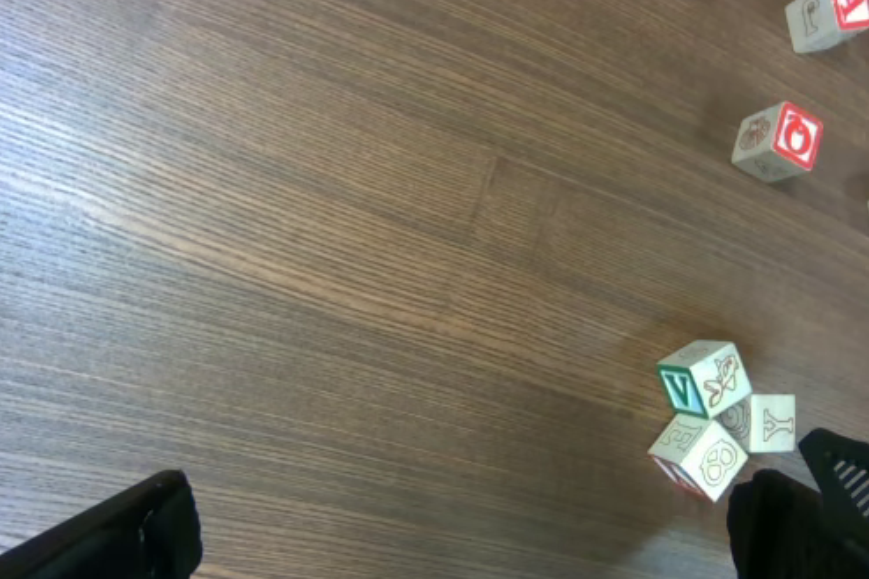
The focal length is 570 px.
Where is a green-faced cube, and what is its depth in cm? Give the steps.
Location: (704, 377)
Edges: (669, 395), (741, 362)
Size in pixels = sqrt((741 - 669)^2 + (395 - 362)^2) = 79 px
True size ≈ 4.0 cm
Distance = focal length * true size / size in pixels = 570 * 4.0 / 79 = 28.9 cm
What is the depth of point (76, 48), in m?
0.232
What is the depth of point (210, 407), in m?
0.242
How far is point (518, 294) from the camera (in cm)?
28.7
